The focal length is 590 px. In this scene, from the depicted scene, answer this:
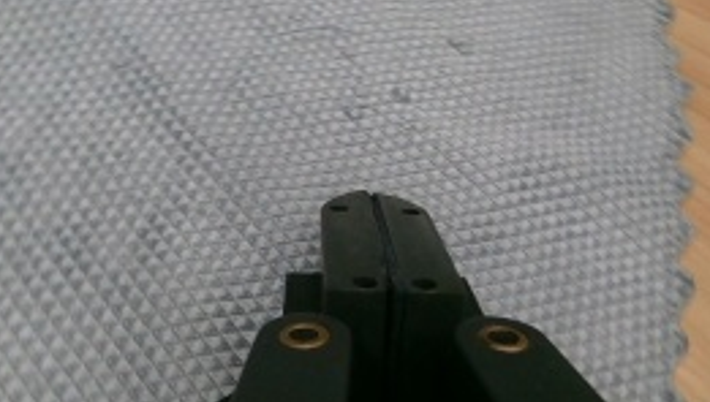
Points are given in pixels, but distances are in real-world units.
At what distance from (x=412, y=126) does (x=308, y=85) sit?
0.075 feet

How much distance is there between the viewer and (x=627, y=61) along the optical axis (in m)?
0.145

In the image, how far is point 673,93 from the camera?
0.493 ft

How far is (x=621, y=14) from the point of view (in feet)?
0.509

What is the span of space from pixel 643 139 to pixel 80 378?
120mm

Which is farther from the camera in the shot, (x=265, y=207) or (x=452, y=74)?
(x=452, y=74)

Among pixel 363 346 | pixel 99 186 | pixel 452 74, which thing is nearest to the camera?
pixel 363 346

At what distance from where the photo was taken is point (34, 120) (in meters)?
0.104

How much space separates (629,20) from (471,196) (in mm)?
79

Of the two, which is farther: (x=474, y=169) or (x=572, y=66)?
(x=572, y=66)

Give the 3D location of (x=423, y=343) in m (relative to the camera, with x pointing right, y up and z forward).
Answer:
(0.008, -0.018, 0.073)

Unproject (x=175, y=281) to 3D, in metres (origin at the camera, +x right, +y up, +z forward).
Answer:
(-0.029, -0.013, 0.094)

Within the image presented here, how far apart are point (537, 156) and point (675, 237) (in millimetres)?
33

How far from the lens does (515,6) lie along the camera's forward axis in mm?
148

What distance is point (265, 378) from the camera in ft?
0.194

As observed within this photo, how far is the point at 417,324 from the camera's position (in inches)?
2.84

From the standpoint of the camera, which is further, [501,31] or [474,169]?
[501,31]

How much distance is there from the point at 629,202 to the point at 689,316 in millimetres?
26

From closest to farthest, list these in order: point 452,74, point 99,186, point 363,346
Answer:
point 363,346 → point 99,186 → point 452,74

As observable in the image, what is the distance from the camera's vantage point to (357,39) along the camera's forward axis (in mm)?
133

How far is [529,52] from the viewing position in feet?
0.455

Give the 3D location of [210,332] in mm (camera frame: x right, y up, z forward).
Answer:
(-23, -21, 91)

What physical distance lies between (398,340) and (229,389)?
3.0 centimetres
